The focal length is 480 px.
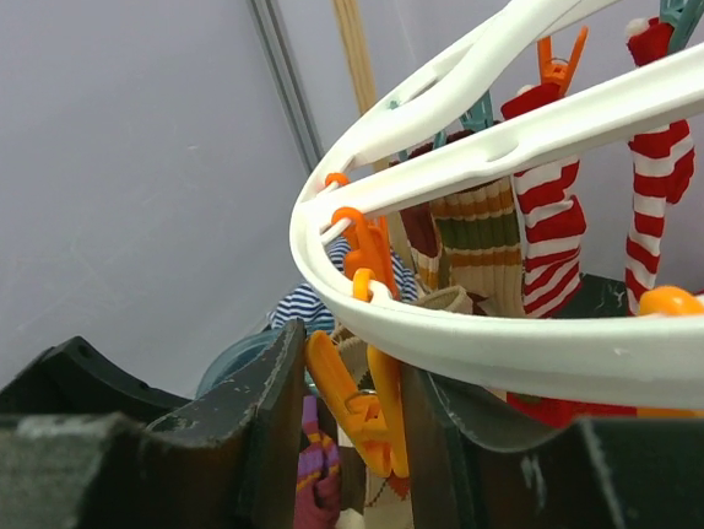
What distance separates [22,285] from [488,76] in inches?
21.72

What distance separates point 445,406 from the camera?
0.276 ft

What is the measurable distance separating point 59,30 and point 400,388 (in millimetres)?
597

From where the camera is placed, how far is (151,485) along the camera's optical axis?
3.3cm

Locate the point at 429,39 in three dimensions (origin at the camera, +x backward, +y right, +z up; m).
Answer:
(-0.583, 0.094, 0.271)

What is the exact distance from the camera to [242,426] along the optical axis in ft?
0.242

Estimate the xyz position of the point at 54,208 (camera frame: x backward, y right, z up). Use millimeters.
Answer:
(-548, -337, 64)

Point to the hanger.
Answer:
(503,345)

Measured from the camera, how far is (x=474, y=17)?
1.754 ft

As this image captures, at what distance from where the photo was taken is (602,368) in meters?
0.079

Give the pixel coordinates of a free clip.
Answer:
(329, 376)

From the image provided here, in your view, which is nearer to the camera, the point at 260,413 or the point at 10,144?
the point at 260,413

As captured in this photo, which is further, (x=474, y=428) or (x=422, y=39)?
(x=422, y=39)

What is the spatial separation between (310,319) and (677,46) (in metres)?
0.487

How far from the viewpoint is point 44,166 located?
1.746ft

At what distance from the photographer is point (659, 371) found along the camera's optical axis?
0.074 m

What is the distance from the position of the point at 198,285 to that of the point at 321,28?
0.406 metres

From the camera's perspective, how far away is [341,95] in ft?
2.391
